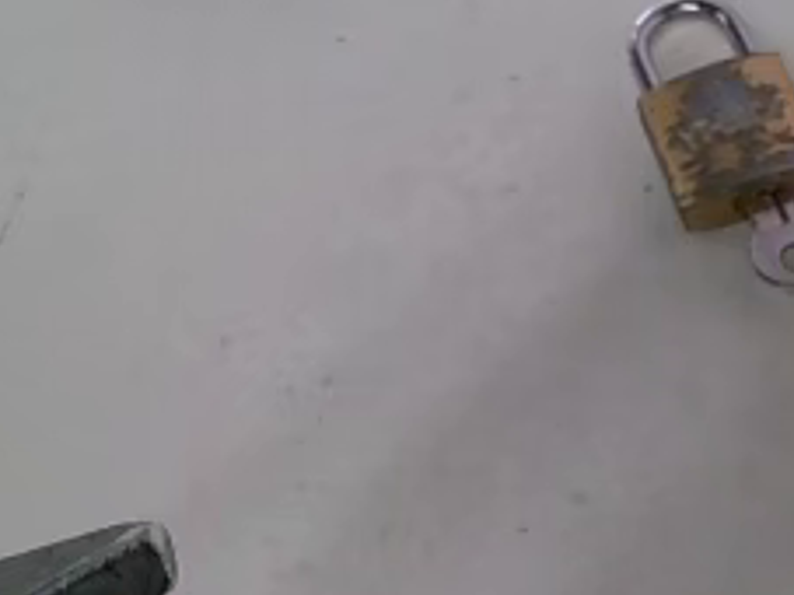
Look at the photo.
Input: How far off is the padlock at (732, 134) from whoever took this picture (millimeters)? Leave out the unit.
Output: 201
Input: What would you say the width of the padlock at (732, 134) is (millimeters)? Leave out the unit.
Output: 22
